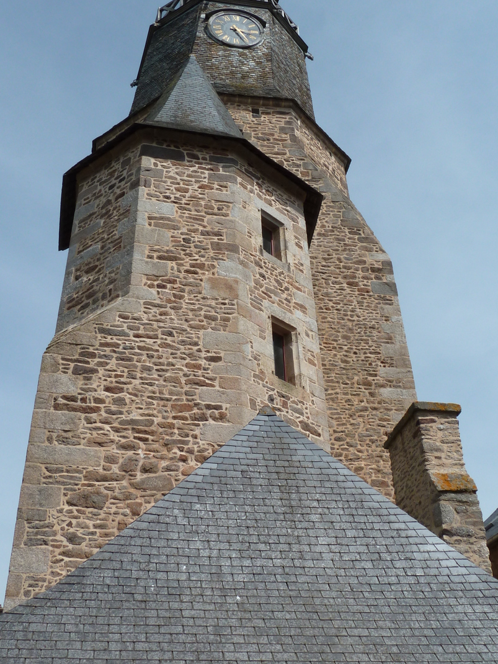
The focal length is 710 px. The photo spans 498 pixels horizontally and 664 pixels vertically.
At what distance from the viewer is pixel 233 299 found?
25.5 feet

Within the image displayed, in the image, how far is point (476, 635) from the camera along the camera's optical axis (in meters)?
4.49

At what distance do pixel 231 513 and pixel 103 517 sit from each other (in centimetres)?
149

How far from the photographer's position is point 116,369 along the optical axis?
6.97 meters

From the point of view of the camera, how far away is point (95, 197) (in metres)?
8.92

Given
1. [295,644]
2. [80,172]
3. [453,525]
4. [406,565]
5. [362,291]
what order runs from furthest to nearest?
[362,291]
[80,172]
[453,525]
[406,565]
[295,644]

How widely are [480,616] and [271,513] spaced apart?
1.54 m

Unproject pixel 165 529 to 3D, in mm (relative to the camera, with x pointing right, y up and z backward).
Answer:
(-581, -1362, -5019)

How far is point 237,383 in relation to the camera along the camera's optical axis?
7.21 metres

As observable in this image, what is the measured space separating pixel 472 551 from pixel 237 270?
375cm

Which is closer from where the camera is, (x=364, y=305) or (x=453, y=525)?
(x=453, y=525)

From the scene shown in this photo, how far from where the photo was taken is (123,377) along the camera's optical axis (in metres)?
6.95

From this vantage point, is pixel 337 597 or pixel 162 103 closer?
pixel 337 597

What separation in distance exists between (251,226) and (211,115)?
6.55 ft

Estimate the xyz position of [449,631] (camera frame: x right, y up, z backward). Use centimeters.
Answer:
(124, -185, -449)

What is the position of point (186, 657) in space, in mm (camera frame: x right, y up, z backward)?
(-348, -1804, -4053)

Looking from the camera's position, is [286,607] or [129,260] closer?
[286,607]

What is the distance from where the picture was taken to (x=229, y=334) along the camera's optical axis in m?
7.50

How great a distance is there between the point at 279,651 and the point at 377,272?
790 cm

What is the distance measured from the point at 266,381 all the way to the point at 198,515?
8.49 feet

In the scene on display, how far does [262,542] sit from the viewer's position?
5.02 m

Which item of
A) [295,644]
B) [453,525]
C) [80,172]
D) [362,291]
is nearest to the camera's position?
[295,644]

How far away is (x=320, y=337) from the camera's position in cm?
1044
